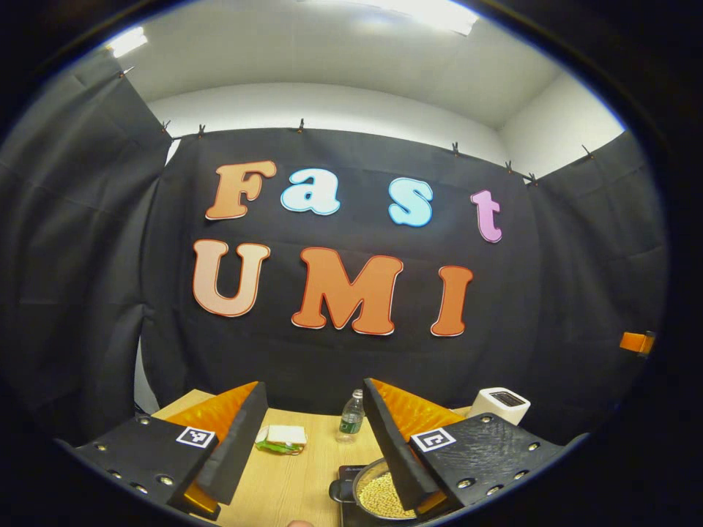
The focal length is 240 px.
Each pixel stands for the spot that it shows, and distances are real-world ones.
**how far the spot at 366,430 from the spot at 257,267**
752 mm

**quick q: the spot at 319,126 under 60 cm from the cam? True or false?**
false

